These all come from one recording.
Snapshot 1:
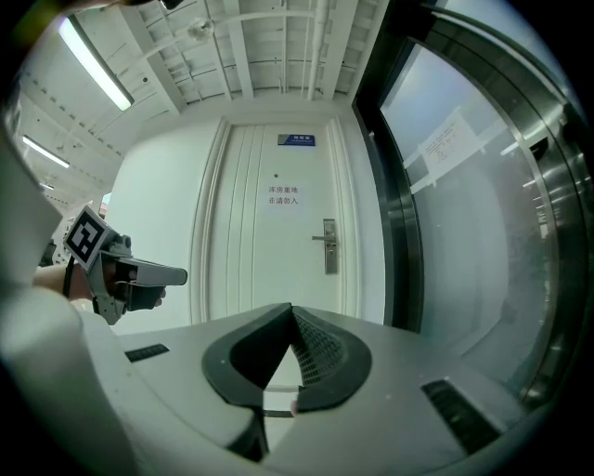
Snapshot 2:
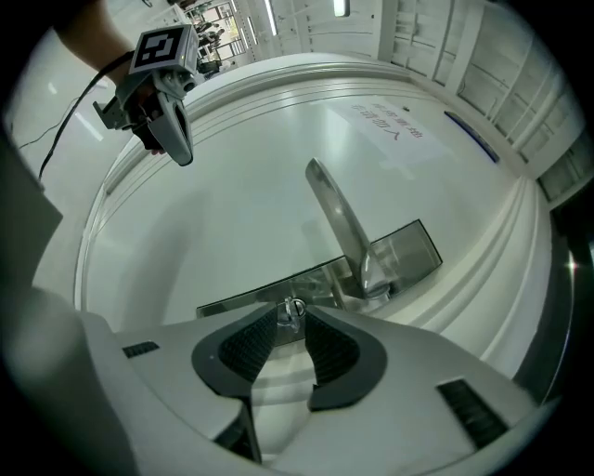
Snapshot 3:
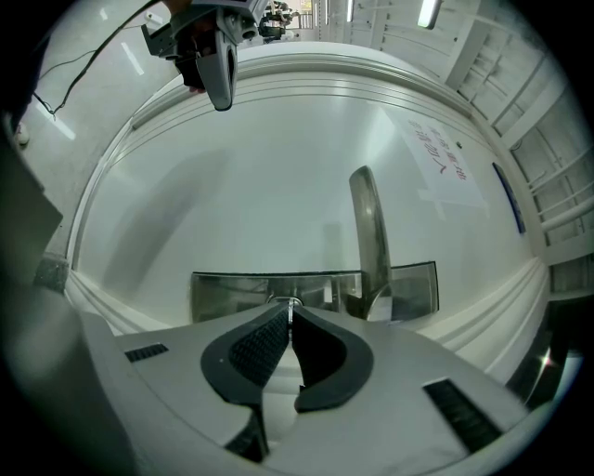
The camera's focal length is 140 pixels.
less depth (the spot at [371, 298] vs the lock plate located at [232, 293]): The spot at [371, 298].
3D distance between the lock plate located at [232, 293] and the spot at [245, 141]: 26.8 cm.
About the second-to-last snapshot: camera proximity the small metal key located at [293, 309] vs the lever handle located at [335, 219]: The lever handle.
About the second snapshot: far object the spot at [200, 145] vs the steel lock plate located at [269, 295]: The spot at [200, 145].
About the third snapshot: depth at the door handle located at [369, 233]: 10.5 cm.
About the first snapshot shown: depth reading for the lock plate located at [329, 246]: 83.9 cm.
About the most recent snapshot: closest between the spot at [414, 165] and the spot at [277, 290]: The spot at [277, 290].
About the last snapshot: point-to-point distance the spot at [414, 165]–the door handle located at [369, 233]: 23.1 cm.
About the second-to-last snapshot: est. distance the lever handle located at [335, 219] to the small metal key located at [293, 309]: 10.7 cm.
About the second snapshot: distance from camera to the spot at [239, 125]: 31.6 cm.
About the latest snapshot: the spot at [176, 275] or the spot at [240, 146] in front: The spot at [176, 275].
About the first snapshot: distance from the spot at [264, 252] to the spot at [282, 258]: 11.3 cm.
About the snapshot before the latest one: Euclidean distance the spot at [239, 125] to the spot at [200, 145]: 12.6 cm.
